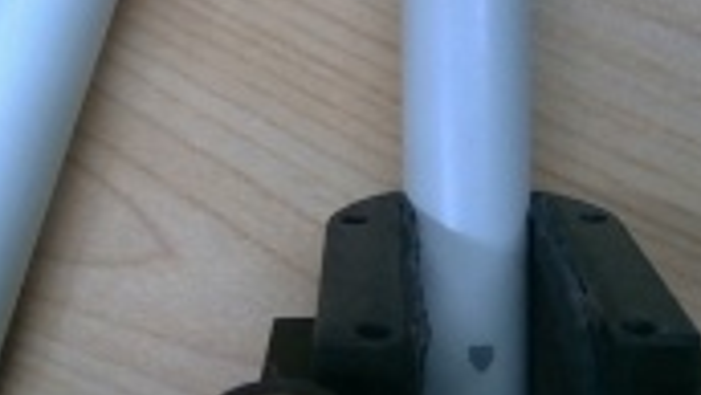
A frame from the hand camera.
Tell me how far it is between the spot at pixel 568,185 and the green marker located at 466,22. 1.5 in.
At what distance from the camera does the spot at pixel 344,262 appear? 3.1 in.
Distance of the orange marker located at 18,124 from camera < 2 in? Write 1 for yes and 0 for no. 0
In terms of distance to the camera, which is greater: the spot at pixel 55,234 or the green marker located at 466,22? The spot at pixel 55,234.
